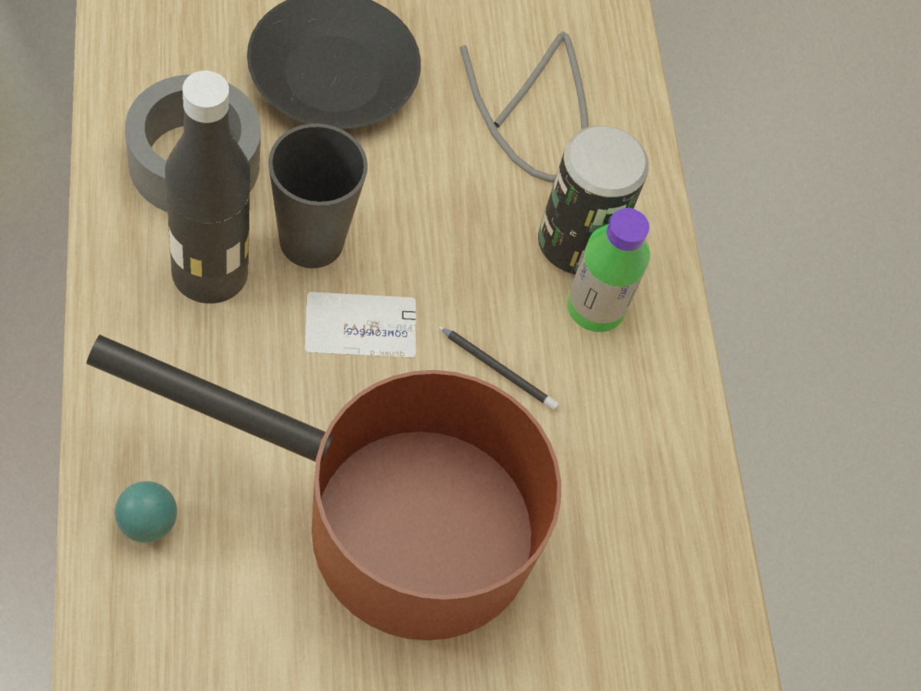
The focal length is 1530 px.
Query: Where along the depth axis is point <487, 598>, counting from the camera? Use metres.
Result: 1.03 metres
Query: Which lies at a shorter distance from the camera: the pot seen at <402, 489> or point <311, 27>?
Result: the pot seen at <402, 489>
Query: Check if the plate seen at <334, 61> is closer to camera than the bottle seen at <208, 196>. (yes/no)
Result: no
